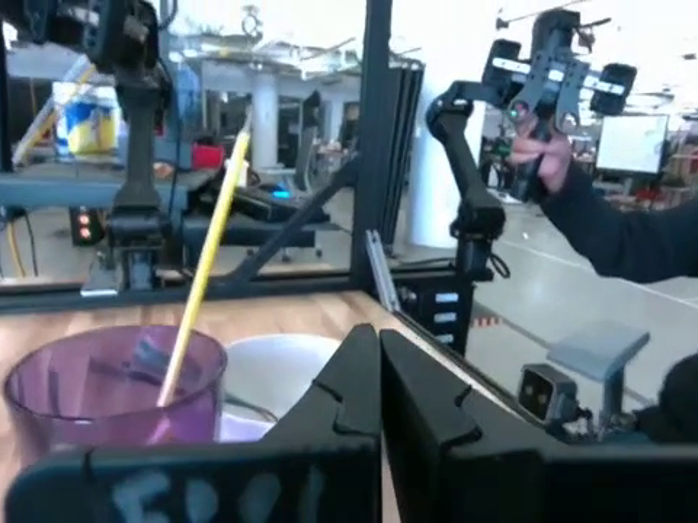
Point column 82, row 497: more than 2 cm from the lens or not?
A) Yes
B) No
A
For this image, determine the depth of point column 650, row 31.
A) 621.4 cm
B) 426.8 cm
B
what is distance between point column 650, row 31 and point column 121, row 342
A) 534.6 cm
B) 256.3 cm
A
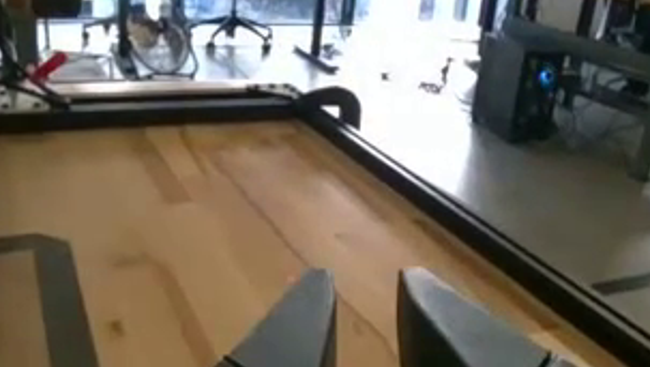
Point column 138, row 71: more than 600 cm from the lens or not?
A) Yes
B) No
B
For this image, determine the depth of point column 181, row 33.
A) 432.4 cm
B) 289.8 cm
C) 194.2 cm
A
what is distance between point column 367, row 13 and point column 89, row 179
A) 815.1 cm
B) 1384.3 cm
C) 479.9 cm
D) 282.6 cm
C
